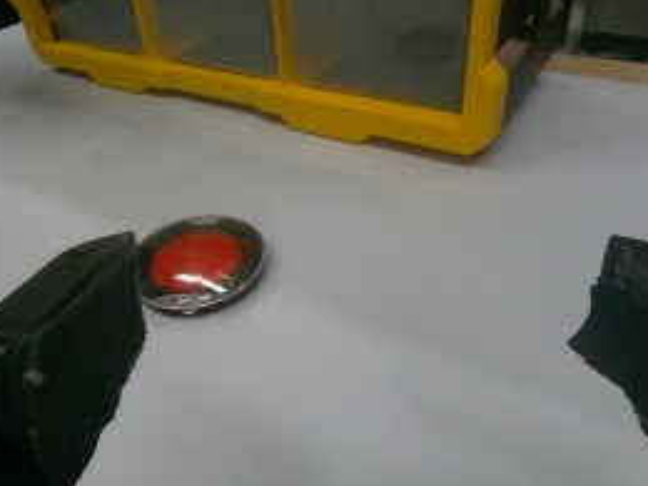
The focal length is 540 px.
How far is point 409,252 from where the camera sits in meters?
0.247

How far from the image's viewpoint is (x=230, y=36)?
1.137ft

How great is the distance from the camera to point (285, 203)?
284 mm

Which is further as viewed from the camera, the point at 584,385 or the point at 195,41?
the point at 195,41

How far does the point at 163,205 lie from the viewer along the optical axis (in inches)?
11.39

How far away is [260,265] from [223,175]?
0.094m

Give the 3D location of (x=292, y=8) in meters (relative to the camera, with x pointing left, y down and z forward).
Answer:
(0.018, -0.136, 0.310)

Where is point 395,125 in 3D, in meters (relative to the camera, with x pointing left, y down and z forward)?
(-0.040, -0.066, 0.304)

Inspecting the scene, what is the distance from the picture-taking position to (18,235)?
275 millimetres

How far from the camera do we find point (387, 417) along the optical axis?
18.2 centimetres

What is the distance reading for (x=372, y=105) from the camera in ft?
1.024

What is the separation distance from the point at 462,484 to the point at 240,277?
0.380 ft

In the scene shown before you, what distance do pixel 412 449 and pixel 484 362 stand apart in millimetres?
45

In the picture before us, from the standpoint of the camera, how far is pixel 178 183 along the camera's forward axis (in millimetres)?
306

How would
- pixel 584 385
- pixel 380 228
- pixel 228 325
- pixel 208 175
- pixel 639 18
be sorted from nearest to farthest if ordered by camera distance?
pixel 584 385 → pixel 228 325 → pixel 380 228 → pixel 208 175 → pixel 639 18

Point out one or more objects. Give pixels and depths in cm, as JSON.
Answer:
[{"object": "disc", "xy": [198, 262], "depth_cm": 23.6}, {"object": "organiser", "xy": [332, 123], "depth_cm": 32.7}]

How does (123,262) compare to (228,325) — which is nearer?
(123,262)

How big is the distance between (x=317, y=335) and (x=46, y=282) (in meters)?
0.147
